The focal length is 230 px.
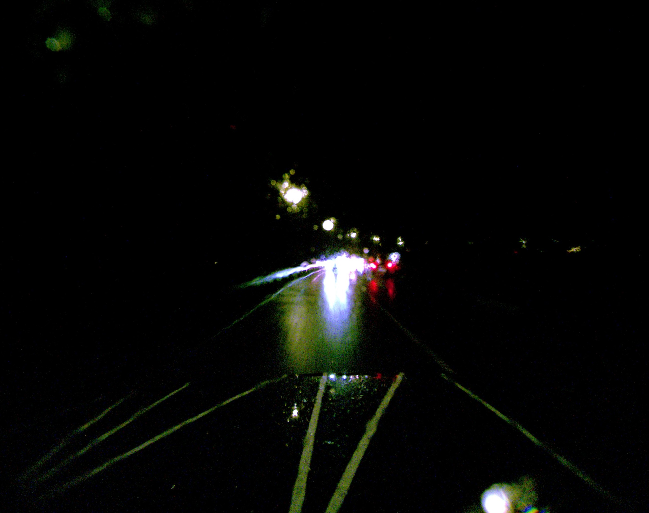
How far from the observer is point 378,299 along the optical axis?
28.2 ft

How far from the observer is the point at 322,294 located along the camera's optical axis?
10007 mm

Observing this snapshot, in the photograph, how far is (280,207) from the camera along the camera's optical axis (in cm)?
1765

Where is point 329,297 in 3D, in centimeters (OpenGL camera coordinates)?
(15, -158, -937)

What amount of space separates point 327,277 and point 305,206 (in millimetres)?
6431

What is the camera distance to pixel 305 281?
1554 cm

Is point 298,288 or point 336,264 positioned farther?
point 336,264

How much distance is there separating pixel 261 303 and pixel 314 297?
2.23 m

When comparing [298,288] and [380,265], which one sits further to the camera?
[380,265]

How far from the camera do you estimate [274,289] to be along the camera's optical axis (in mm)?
11945

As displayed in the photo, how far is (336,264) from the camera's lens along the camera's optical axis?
28.1 metres

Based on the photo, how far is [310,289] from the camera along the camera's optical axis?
1157 cm

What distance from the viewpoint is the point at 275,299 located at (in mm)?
9207

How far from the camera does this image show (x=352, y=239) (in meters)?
67.1

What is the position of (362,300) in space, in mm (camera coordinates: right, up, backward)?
(1391, -1562, -8525)

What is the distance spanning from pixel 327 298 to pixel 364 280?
23.2 ft

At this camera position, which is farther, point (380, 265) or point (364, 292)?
point (380, 265)

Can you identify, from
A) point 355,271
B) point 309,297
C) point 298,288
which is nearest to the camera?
point 309,297

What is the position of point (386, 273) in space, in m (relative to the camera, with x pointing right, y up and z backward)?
(4.25, -1.04, -15.86)

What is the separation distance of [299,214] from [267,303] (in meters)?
12.8

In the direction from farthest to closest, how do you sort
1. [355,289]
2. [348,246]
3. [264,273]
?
[348,246] → [264,273] → [355,289]

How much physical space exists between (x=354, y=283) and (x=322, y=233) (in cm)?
3040

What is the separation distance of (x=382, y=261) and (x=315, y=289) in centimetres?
610
